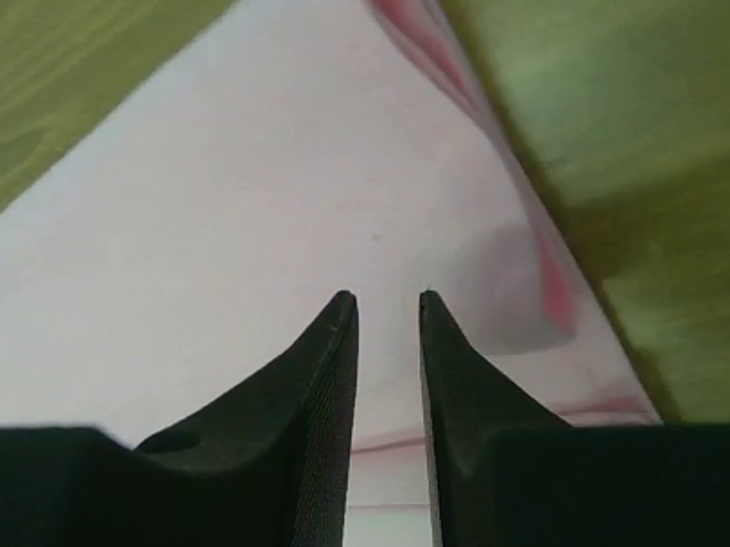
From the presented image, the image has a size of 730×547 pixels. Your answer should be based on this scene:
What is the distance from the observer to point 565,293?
16.7 centimetres

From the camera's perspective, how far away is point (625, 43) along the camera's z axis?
0.147 metres

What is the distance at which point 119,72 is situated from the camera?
23.1 centimetres

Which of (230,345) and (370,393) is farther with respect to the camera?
(230,345)

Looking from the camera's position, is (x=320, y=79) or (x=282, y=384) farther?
(x=320, y=79)

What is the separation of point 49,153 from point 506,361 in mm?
184

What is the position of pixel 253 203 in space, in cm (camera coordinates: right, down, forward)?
(-3.3, -2.1, 21.3)

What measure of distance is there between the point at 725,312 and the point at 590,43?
68mm

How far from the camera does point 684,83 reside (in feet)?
0.471

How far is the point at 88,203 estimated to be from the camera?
0.834 ft

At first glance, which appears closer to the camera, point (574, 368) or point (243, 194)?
point (574, 368)

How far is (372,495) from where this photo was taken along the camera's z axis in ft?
0.740

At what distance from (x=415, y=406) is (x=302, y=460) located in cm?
11.8

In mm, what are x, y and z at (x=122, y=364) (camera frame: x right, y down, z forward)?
(-90, 34, 272)

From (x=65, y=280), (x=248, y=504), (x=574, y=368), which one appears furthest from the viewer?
(x=65, y=280)

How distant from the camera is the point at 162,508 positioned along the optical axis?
0.160 feet

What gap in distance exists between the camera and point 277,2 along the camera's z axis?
18.5cm

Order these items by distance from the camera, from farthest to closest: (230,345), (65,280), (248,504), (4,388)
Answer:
(4,388) → (65,280) → (230,345) → (248,504)

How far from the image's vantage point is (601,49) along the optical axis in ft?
0.493

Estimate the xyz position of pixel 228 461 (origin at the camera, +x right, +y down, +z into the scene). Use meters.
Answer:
(-0.013, 0.017, 0.068)

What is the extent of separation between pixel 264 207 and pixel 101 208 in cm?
7.4

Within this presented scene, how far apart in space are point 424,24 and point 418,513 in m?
0.143

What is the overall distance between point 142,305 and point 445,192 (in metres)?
0.131
